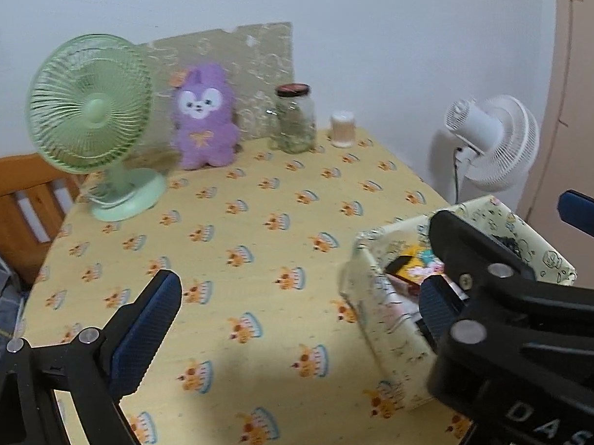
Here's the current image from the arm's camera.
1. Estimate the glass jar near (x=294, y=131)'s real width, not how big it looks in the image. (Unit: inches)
Approximately 3.4 inches.
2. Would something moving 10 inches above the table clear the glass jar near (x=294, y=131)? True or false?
true
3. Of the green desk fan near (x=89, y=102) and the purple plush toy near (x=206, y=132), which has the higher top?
The green desk fan is taller.
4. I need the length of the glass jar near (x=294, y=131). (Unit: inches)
That's around 6.0 inches.
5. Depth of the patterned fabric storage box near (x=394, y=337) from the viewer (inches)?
Somewhere near 8.1 inches.
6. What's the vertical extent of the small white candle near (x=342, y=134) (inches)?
It's 2.6 inches tall.
